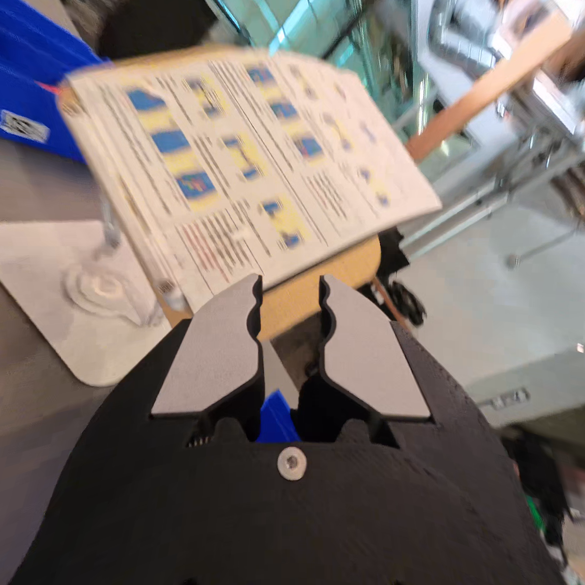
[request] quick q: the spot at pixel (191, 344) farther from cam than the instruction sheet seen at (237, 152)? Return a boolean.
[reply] False
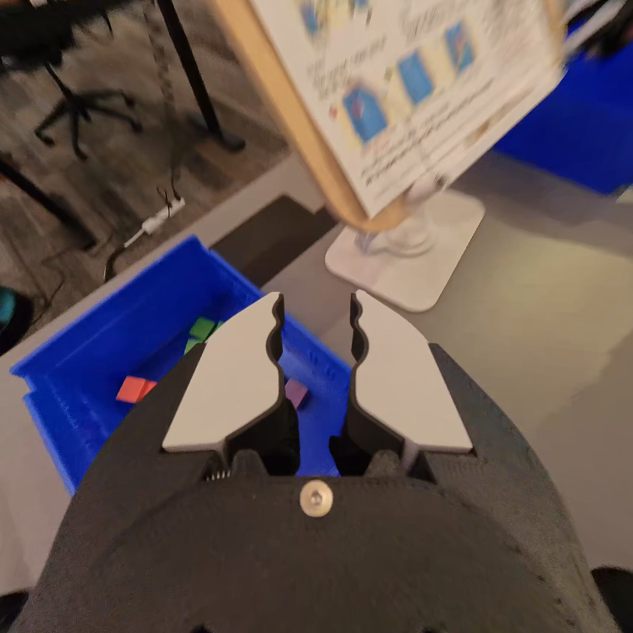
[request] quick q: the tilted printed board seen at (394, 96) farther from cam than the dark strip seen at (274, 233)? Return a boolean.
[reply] False
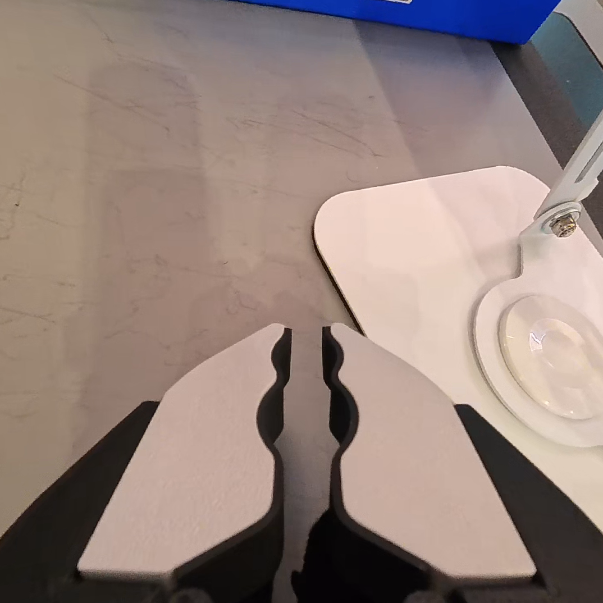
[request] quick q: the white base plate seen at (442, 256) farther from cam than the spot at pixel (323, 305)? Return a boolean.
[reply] True
